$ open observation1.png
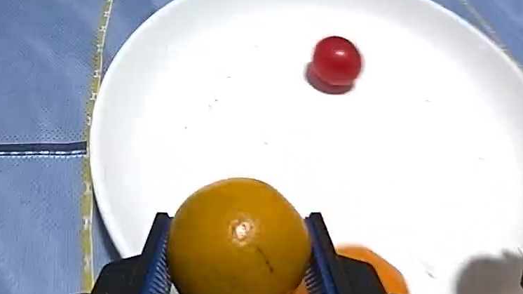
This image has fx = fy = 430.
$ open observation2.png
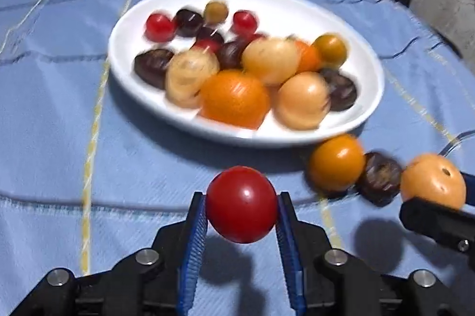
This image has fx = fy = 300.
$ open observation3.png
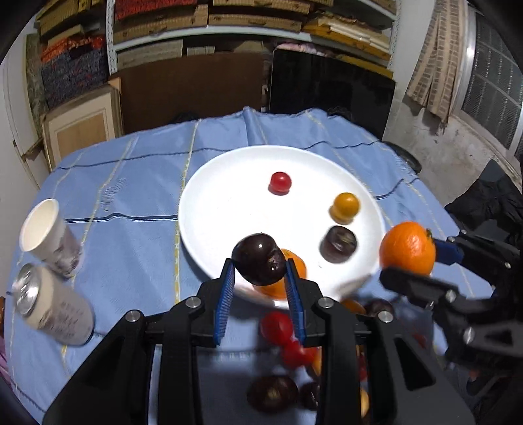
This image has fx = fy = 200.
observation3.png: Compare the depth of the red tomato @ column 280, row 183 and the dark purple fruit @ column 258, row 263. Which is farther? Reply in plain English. Of the red tomato @ column 280, row 183 and the dark purple fruit @ column 258, row 263, the one sitting further away is the red tomato.
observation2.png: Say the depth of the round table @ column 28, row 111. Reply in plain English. The distance from the camera to the round table @ column 28, row 111 is 20.8 centimeters.
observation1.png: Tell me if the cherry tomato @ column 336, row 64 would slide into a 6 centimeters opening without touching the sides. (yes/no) yes
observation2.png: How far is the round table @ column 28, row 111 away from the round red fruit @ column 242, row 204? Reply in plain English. The real-world distance between the round table @ column 28, row 111 and the round red fruit @ column 242, row 204 is approximately 21.4 centimeters.
